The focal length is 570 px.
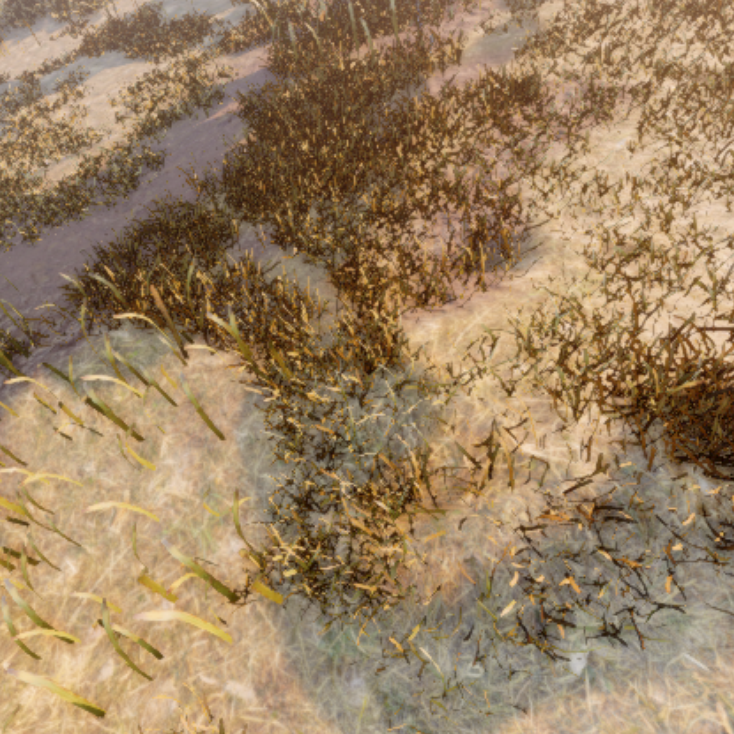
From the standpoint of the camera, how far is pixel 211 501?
6248 mm

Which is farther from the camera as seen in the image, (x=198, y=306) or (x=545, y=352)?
(x=198, y=306)

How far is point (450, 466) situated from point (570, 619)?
1669mm

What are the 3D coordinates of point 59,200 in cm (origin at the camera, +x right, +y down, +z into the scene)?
(-668, -357, 1185)

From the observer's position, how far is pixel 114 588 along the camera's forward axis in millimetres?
5940

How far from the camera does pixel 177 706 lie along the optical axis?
194 inches

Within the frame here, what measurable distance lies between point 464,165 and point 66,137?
12.0 m

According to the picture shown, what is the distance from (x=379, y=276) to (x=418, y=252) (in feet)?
3.51

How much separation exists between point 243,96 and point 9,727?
12.8m

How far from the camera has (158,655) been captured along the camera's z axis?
17.2ft

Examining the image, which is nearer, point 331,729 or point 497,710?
point 497,710

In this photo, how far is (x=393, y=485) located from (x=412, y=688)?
1.86 meters

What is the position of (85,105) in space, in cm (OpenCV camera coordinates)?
(-854, -786, 1683)

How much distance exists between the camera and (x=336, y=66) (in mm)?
12298

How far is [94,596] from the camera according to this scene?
5461mm

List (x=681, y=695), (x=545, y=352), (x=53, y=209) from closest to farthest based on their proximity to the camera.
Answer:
(x=681, y=695), (x=545, y=352), (x=53, y=209)

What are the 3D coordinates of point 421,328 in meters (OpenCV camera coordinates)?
(0.62, -0.44, 6.87)

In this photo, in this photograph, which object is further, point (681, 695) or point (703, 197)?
point (703, 197)

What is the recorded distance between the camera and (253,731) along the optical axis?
4650 millimetres

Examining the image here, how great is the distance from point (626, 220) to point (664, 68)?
3.26m

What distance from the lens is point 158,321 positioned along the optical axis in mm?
7650

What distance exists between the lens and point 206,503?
6.26 meters

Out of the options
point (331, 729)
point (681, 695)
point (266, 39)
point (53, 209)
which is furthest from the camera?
point (266, 39)
